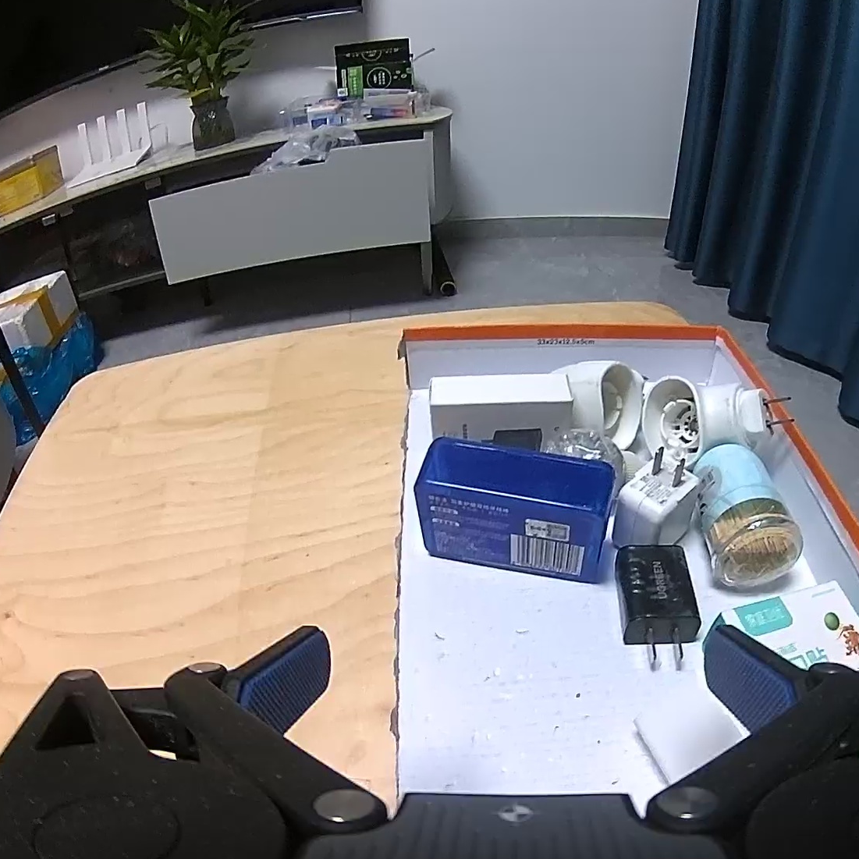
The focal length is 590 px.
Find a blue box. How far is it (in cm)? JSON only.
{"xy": [515, 509], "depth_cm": 27.2}
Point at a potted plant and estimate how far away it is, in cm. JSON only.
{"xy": [199, 55], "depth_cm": 84.0}
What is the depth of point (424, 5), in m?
1.069
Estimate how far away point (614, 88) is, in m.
1.336
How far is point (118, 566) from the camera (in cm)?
27.2
